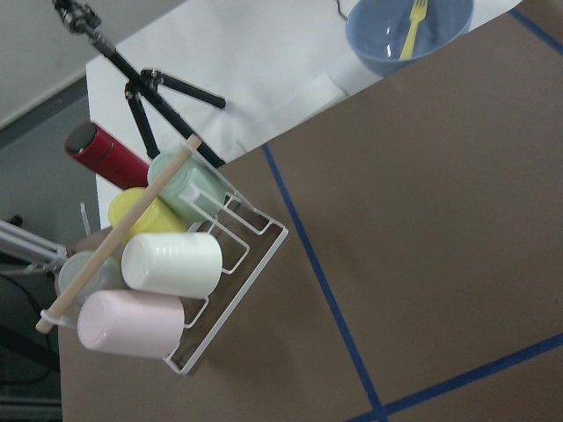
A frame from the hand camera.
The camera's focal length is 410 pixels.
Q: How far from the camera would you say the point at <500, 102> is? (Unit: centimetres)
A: 50.1
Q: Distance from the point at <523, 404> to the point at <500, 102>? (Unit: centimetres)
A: 34.1
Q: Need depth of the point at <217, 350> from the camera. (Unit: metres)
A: 0.500
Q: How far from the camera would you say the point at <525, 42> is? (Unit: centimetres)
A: 52.3
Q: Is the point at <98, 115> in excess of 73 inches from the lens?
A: No.
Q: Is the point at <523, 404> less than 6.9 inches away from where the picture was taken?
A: No.
